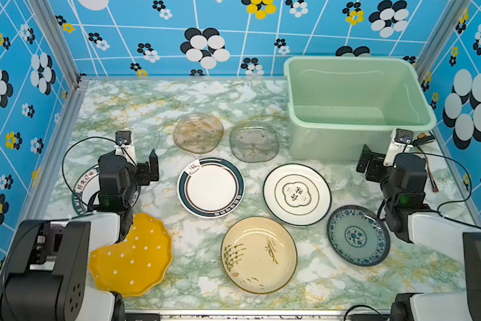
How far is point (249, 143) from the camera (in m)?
1.056
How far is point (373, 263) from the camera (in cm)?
83.4
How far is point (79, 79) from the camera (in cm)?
125.4
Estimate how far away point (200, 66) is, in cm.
123.8
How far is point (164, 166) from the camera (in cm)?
102.3
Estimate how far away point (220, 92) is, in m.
1.194
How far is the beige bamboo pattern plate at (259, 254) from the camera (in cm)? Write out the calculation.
Opposite edges: (221, 254), (297, 254)
Real size ≈ 17.9 cm
Size in pixels = 297 - 221 = 76 px
Focal length ≈ 360 px
Depth = focal length * real size / size in pixels = 360 * 17.9 / 76 = 84.8 cm
